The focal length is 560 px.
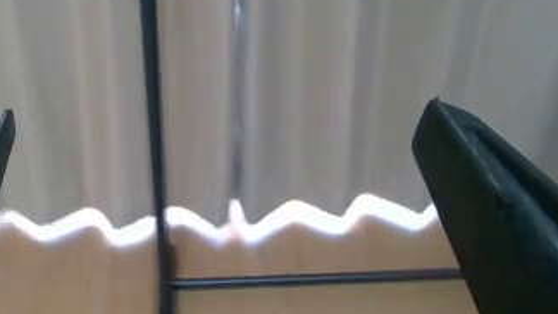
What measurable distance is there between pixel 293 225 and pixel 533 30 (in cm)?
56.7

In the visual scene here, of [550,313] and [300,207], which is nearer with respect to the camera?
[550,313]

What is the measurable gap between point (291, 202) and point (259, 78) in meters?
0.291

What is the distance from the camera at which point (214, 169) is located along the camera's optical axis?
1135mm

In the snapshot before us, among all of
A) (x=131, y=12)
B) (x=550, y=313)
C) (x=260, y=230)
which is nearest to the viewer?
(x=550, y=313)

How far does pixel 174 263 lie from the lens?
1099mm

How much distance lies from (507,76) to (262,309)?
0.620 meters

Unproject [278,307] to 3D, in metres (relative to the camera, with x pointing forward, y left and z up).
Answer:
(1.033, 0.006, -0.272)

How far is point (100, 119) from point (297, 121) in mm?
380

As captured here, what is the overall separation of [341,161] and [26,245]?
26.25 inches

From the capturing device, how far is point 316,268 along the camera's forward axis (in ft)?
3.686

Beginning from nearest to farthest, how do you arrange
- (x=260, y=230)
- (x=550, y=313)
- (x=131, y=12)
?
1. (x=550, y=313)
2. (x=131, y=12)
3. (x=260, y=230)

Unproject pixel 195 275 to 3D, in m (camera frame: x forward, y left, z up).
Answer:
(1.085, 0.165, -0.230)

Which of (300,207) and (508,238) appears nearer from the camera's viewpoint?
(508,238)

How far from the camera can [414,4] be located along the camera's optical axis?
40.16 inches

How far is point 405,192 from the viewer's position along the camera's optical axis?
1.234 meters

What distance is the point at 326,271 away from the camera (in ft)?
3.666

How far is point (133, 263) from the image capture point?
1089 millimetres

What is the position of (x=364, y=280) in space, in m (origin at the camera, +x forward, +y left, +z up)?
(1.104, -0.153, -0.231)

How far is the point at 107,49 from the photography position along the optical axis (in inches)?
37.92

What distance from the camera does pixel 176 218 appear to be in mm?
1182

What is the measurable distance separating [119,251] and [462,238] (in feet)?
3.318

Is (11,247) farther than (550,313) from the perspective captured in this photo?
Yes
